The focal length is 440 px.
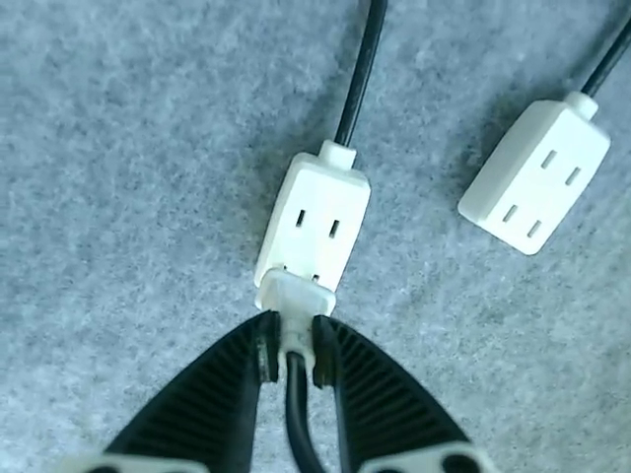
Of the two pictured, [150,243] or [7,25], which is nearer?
[7,25]

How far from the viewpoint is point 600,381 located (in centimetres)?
21.0

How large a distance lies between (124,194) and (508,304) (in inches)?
6.08

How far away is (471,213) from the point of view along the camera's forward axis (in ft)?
0.515

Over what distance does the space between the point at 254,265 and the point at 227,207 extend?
0.025m

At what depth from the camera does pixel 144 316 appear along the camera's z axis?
0.172 meters

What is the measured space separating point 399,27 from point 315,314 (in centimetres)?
9.3

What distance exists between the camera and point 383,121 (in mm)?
151

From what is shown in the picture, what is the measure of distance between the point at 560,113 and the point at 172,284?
5.74 inches

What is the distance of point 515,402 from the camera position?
210 mm

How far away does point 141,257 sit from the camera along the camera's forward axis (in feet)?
0.527

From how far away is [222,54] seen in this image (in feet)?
0.451

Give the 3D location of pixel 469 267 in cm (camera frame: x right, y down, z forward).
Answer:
(5.7, 1.2, 17.7)

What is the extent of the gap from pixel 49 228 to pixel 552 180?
0.557 ft

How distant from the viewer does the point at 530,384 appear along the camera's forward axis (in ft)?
0.677

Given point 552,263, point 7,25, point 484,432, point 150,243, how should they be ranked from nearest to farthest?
point 7,25
point 150,243
point 552,263
point 484,432

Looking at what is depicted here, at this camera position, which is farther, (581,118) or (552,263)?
(552,263)

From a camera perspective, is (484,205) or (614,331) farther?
(614,331)

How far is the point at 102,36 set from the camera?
131mm

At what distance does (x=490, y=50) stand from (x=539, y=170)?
0.042m

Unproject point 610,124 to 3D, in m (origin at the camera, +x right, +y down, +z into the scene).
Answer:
(0.102, -0.040, 0.160)

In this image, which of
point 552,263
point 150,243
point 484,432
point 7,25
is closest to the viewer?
point 7,25

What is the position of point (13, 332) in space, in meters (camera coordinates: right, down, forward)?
(-0.119, 0.036, 0.169)
